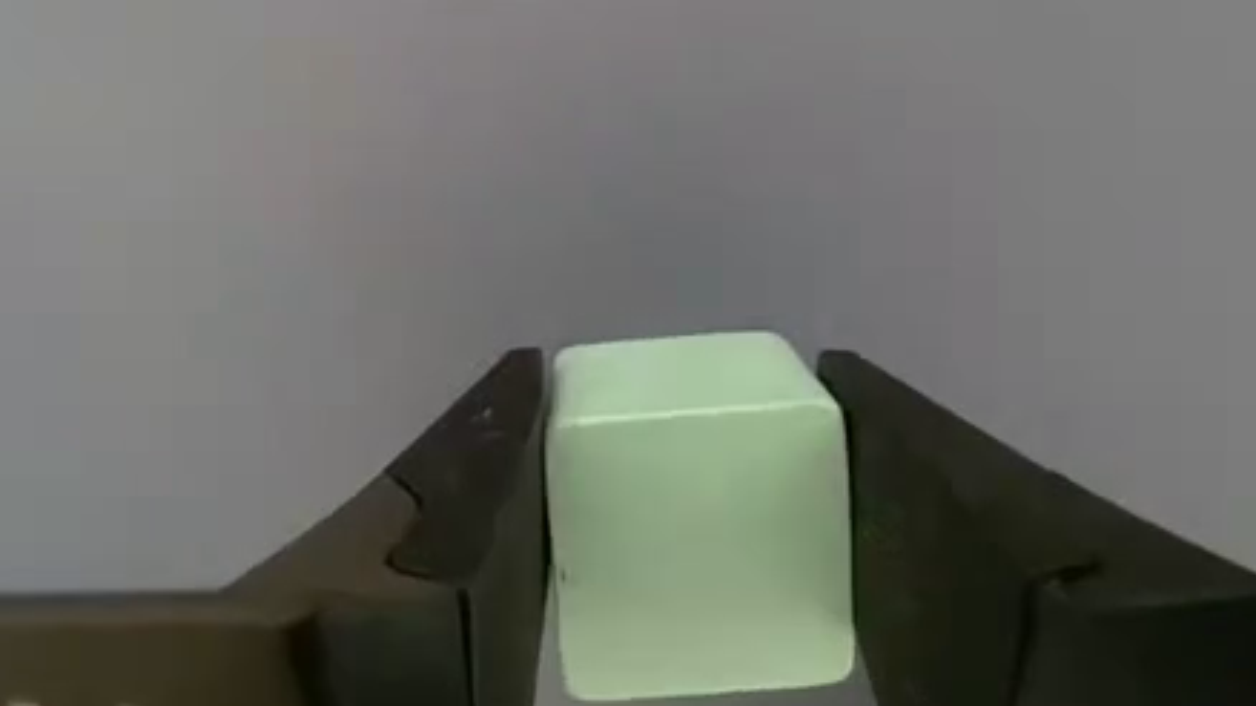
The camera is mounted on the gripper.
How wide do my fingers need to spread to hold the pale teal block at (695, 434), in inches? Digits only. 1.1
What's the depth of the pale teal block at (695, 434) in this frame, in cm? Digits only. 8.7
